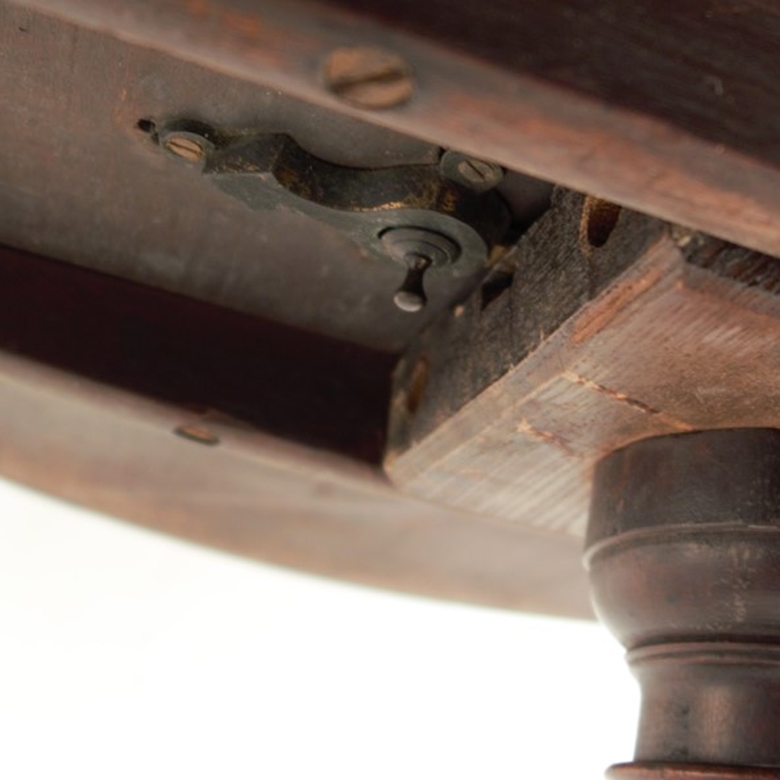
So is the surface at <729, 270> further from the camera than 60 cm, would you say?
No
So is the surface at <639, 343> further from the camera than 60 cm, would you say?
No
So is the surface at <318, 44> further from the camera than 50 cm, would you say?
No
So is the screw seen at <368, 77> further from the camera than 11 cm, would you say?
Yes
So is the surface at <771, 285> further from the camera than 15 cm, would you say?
Yes
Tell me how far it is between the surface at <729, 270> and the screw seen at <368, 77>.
Around 6.5 cm
